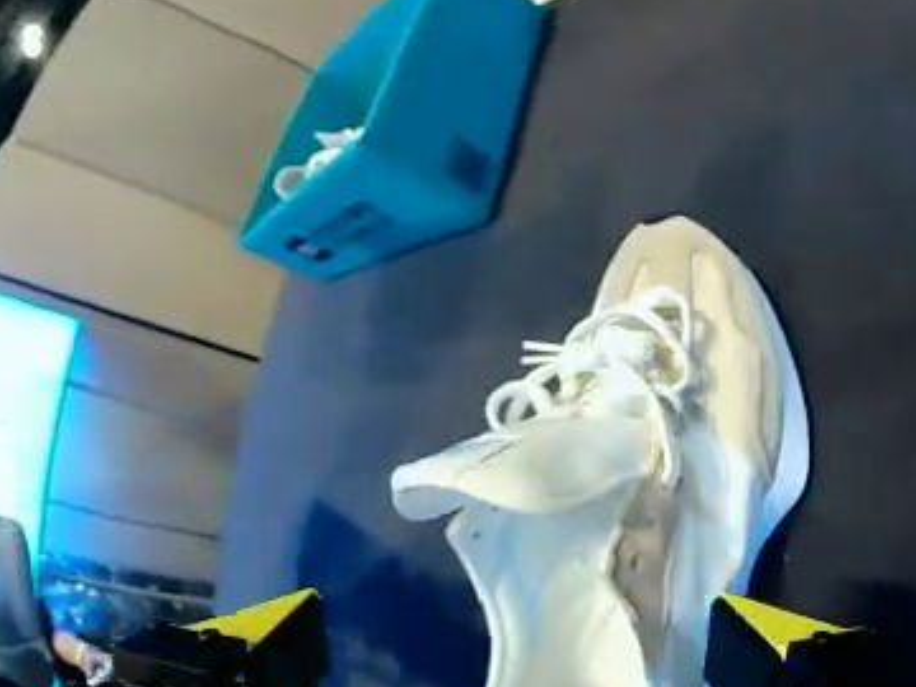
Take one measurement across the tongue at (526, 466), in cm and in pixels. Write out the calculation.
Real span ~ 8.5 cm
Edge pixels: (394, 474), (653, 459)
Span in pixels = sqrt((653 - 394)**2 + (474 - 459)**2) = 259 px
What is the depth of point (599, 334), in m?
0.214
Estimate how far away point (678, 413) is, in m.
0.194
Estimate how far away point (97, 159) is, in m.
1.495
